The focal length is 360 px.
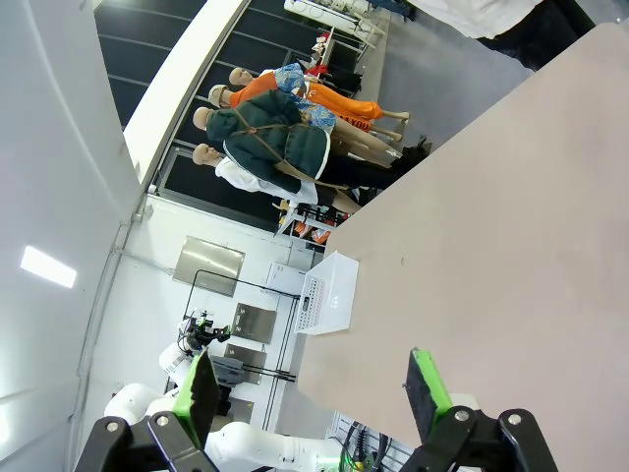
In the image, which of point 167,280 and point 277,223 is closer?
point 167,280

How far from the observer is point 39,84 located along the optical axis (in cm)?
133.6

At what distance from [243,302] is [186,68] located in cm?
319.7

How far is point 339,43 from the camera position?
5.225 m

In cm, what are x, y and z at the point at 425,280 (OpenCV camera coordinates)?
(20.3, 5.8, 64.6)

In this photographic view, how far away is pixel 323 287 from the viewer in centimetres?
117.3

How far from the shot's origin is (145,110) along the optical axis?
154.45 inches

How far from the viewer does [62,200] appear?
211.4cm

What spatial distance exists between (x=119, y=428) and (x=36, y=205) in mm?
2441

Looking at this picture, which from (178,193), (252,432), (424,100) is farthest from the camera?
(178,193)

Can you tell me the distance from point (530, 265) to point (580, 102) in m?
0.239

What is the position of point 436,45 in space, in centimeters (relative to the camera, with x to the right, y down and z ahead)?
(110.6, -186.7, 277.9)

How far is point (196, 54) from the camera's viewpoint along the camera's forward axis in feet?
13.960

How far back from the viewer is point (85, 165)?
7.575ft

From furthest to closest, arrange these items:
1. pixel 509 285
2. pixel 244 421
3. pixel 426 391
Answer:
pixel 244 421
pixel 509 285
pixel 426 391

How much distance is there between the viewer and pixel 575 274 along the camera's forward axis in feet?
1.093

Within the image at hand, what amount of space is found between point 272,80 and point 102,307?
10.008ft

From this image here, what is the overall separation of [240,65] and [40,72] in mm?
3899

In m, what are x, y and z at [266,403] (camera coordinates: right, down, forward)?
(-0.595, 1.859, 4.033)

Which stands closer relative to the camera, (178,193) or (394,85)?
(394,85)

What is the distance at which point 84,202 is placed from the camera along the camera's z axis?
98.29 inches

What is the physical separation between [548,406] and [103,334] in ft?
14.149
